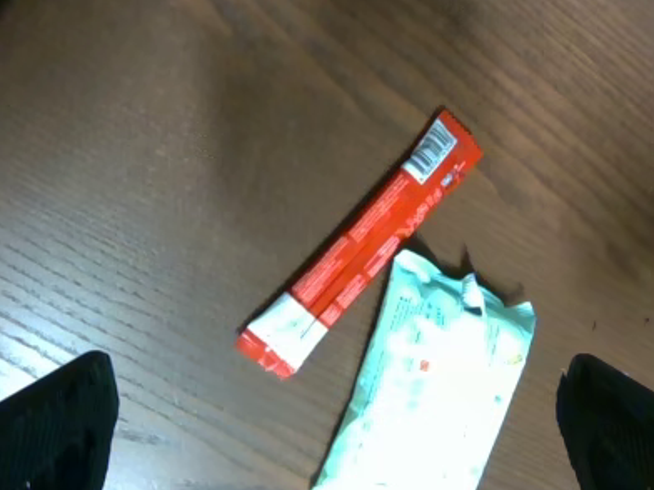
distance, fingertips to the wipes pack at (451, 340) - 6.9 inches
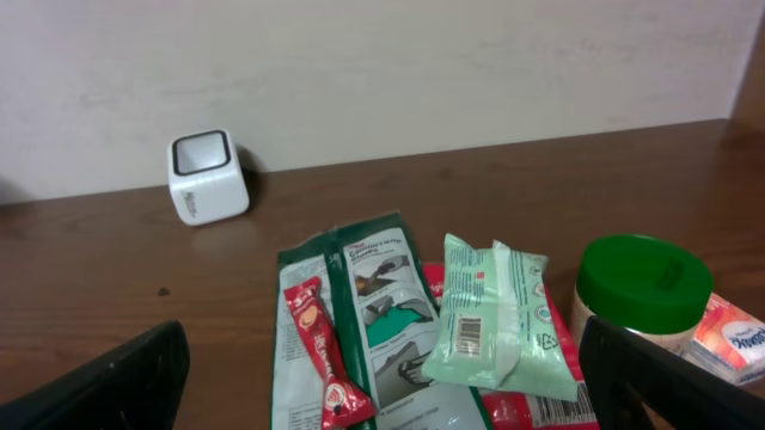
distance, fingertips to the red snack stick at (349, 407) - 6.2 inches
